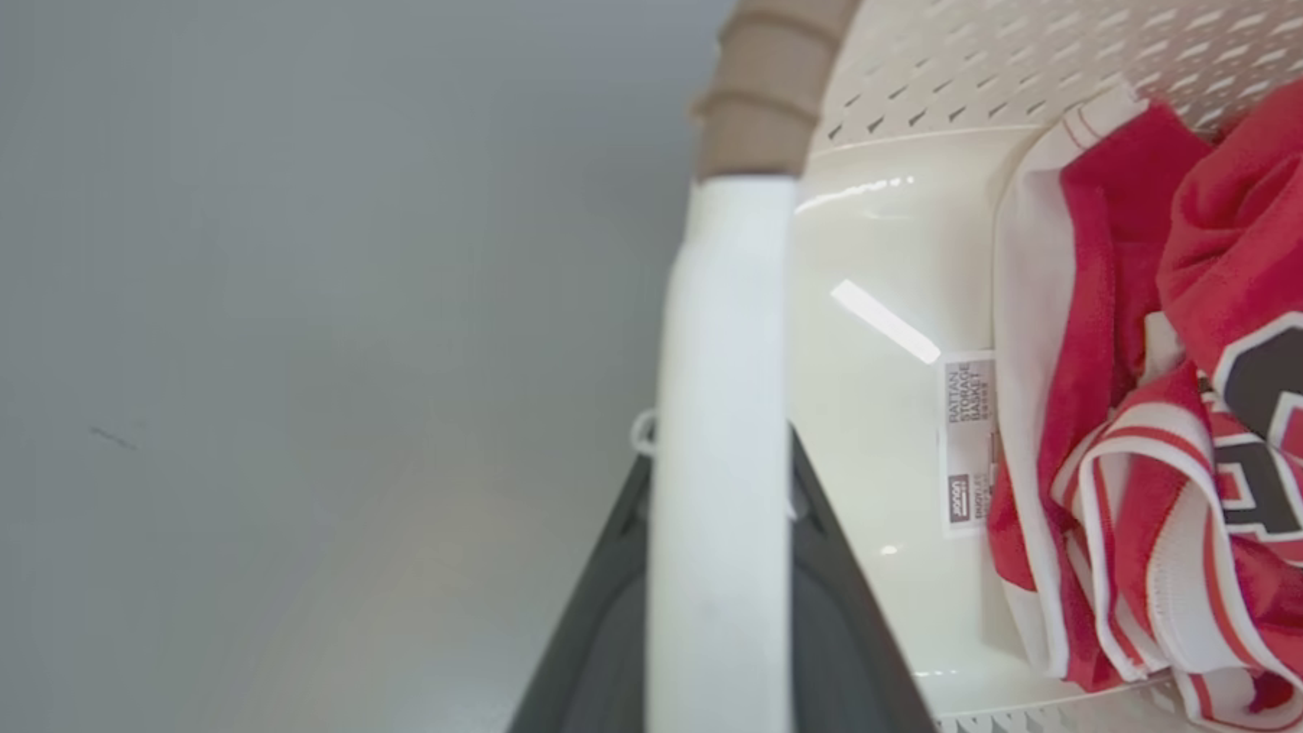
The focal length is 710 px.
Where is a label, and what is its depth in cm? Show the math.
Position in the image: (967, 369)
Endpoints: (967, 353), (967, 535)
Apparent size = 535 - 353 = 182 px
Physical size ~ 5.2 cm
Distance = focal length * physical size / apparent size = 710 * 5.2 / 182 = 20.3 cm
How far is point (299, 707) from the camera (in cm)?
20.7
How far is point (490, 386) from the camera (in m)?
0.20
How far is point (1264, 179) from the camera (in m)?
0.14
